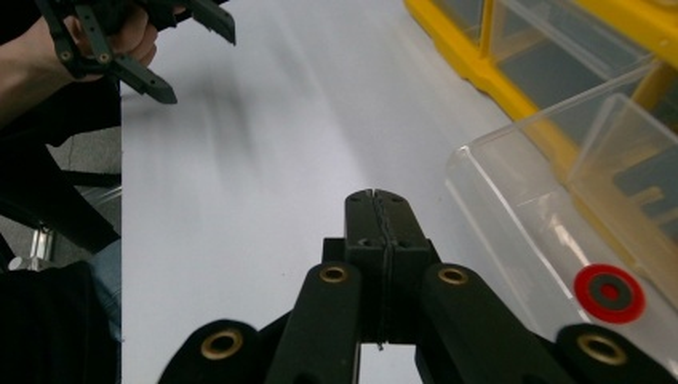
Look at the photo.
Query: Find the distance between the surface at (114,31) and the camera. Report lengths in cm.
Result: 26.7
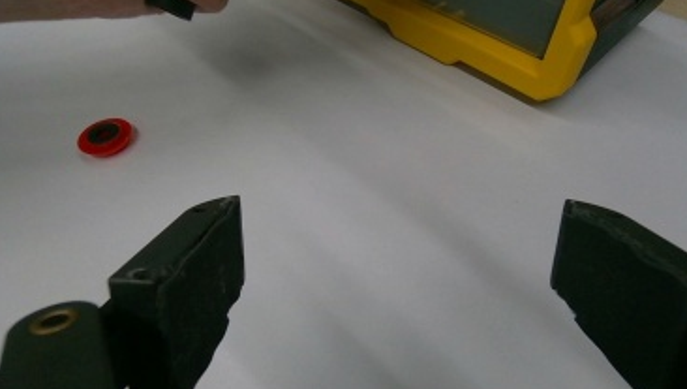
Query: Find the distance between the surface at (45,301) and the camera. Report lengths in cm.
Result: 18.5
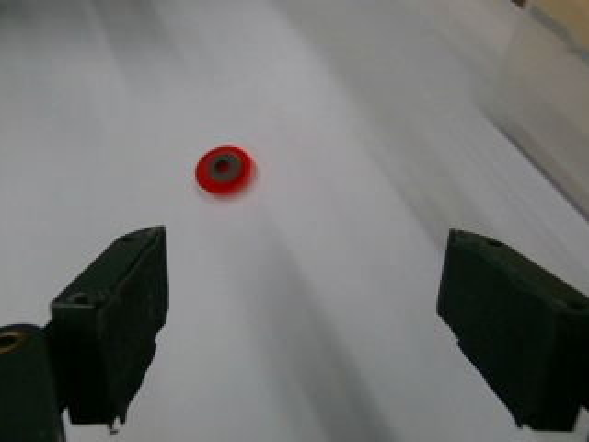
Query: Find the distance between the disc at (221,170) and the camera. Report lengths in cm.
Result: 20.5
